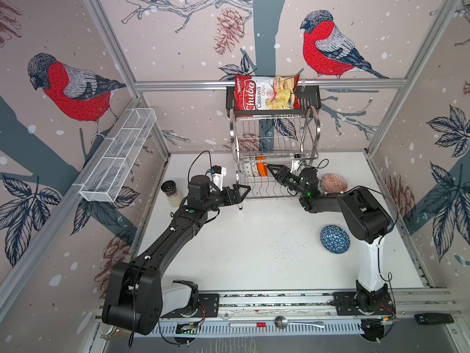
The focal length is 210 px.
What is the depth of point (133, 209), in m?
0.955
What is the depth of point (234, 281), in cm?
79.9
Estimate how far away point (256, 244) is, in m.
0.893
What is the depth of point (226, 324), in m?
0.711
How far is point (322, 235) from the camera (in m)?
0.882
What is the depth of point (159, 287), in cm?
43.0
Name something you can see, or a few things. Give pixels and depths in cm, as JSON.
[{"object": "white lattice pattern bowl", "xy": [254, 168], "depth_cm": 100.5}, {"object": "metal spoon", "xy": [281, 322], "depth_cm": 69.0}, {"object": "red cassava chips bag", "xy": [252, 93], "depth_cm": 91.0}, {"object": "aluminium base rail", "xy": [234, 313], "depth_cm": 72.9}]
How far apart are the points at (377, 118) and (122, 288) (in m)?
1.255
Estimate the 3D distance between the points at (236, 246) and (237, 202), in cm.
26.0
